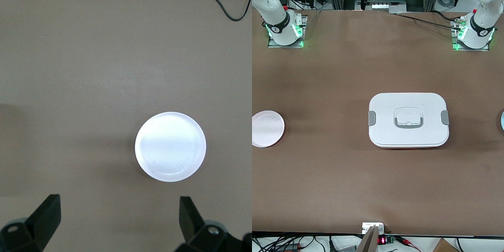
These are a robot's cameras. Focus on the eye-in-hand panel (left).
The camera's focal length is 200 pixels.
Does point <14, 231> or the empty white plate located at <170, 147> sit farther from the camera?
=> empty white plate located at <170, 147>
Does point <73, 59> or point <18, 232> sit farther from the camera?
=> point <73, 59>
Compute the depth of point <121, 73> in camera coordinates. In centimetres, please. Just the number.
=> 53.2
